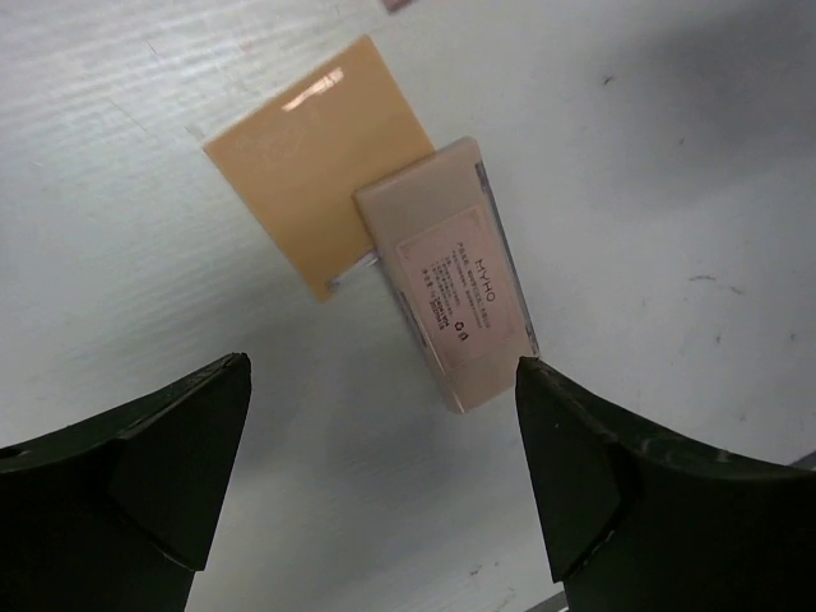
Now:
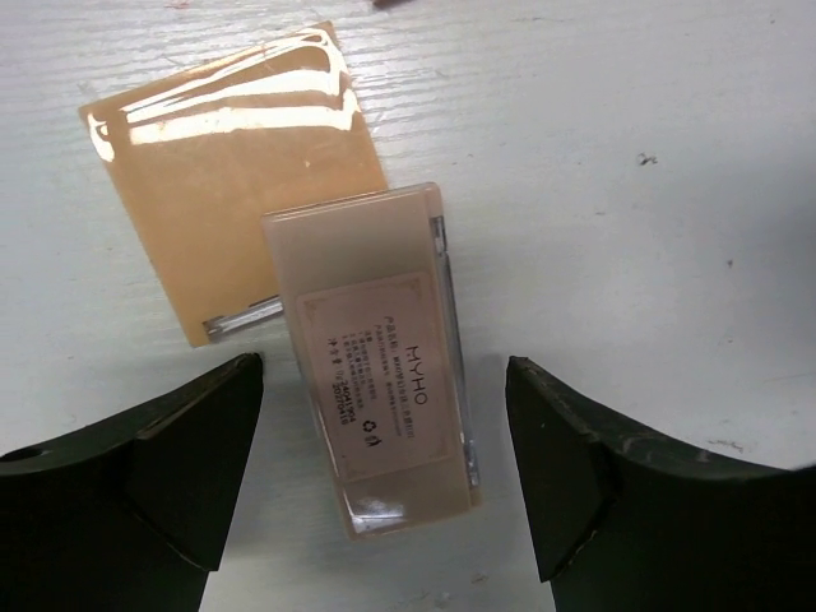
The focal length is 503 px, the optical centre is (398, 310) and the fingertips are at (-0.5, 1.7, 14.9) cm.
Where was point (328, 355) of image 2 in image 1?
[423, 281]
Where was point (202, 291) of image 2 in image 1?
[318, 259]
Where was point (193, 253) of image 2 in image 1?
[308, 232]
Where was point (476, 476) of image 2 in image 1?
[535, 345]
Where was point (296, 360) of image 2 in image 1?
[394, 294]
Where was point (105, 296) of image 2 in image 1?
[246, 281]
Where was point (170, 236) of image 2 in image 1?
[289, 224]
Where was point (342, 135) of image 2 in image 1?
[394, 117]
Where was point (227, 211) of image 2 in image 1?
[325, 195]
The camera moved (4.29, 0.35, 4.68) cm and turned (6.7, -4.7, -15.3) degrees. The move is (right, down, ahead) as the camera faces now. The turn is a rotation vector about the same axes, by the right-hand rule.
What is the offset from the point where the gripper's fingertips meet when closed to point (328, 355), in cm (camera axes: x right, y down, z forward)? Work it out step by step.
Match in image 1: (423, 281)
Lens distortion: small
Without the rotation = (423, 281) rotated by (-6.7, 4.7, 15.3) degrees = (463, 352)
Parallax in x = 463 - 328 = 135 px
Pixels from centre = 463 - 398 = 65 px
Depth = (focal length * move right - pixels from centre * move ahead) / parallax = (503 * 4.29 - 65 * 4.68) / 135 = (2157.87 - 304.2) / 135 = 1853.67 / 135 = 13.7 cm
Right of the camera = (x - centre x) * depth / focal length = (328 - 398) * 13.7 / 503 = -1.9 cm
Down from the camera = (y - centre y) * depth / focal length = (355 - 310) * 13.7 / 503 = 1.2 cm
Offset = (right, down, depth) - fingertips = (-1.9, 1.2, 13.7) - (-0.5, 1.7, 14.9) = (-1.4, -0.5, -1.2) cm
Would closing now pinch that exact spot? maybe
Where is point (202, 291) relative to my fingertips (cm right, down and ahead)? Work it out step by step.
Match in image 1: (318, 259)
Lens distortion: small
Without the rotation = (318, 259) rotated by (-6.7, 4.7, 15.3) degrees = (368, 304)
Parallax in x = 368 - 202 = 166 px
Pixels from centre = 368 - 398 = -30 px
Depth = (focal length * move right - pixels from centre * move ahead) / parallax = (503 * 4.29 - (-30) * 4.68) / 166 = (2157.87 - (-140.4)) / 166 = 2298.27 / 166 = 13.8 cm
Right of the camera = (x - centre x) * depth / focal length = (202 - 398) * 13.8 / 503 = -5.4 cm
Down from the camera = (y - centre y) * depth / focal length = (291 - 310) * 13.8 / 503 = -0.5 cm
Offset = (right, down, depth) - fingertips = (-5.4, -0.5, 13.8) - (-0.5, 1.7, 14.9) = (-4.9, -2.2, -1.1) cm
Would closing now pinch that exact spot? no
